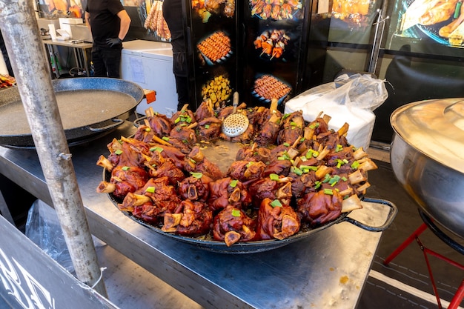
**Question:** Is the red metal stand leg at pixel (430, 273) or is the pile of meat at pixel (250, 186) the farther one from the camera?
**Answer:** The red metal stand leg is more distant.

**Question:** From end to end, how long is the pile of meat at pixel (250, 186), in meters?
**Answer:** My estimate is 0.69m.

